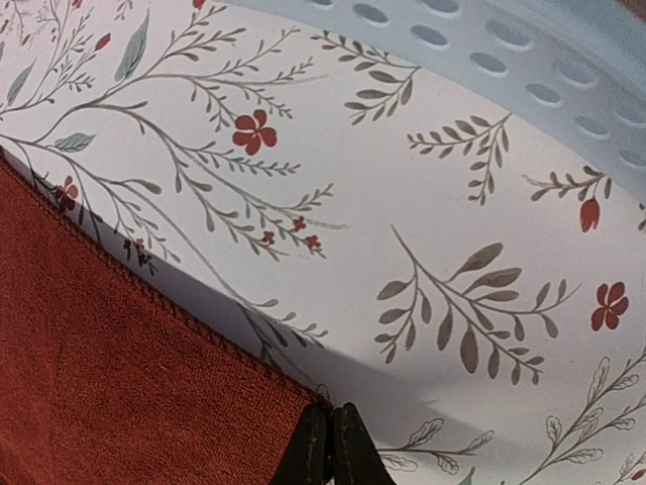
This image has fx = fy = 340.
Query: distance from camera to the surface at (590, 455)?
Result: 85 mm
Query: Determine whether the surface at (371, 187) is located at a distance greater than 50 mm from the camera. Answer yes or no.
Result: yes
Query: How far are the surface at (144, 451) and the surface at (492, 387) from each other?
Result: 137 mm
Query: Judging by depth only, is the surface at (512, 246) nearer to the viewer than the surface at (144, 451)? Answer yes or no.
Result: yes
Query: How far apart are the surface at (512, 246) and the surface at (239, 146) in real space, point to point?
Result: 87 mm
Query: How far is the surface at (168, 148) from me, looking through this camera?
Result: 106 mm
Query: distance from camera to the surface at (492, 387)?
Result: 92 mm
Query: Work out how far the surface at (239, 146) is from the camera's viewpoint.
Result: 102 mm
